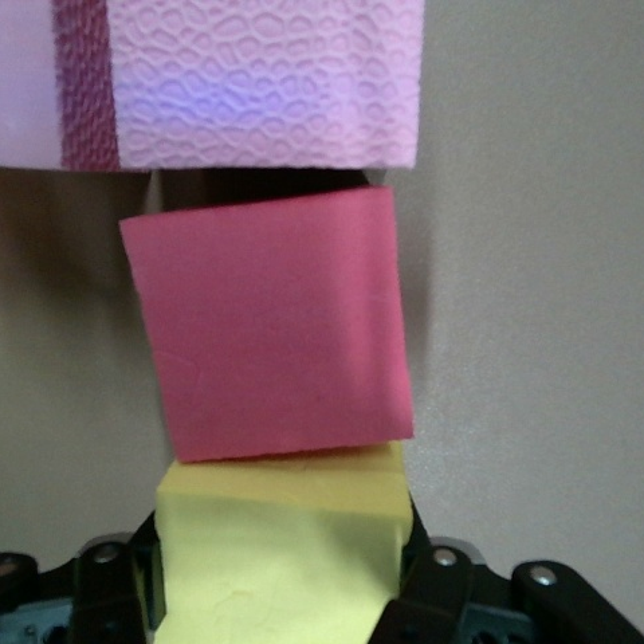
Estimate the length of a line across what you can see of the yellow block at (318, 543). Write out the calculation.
True size ≈ 5.7 cm
Edges: (161, 543), (404, 543)
Size in the image = 404 - 161 = 243 px
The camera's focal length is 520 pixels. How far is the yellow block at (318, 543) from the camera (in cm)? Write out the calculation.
Distance = focal length × true size / size in the image = 520 × 5.7 / 243 = 12.2 cm
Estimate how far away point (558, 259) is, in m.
0.172
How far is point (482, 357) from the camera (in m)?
0.182
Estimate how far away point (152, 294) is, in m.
0.116
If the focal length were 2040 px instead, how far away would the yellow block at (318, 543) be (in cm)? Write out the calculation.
Distance = focal length × true size / size in the image = 2040 × 5.7 / 243 = 47.9 cm
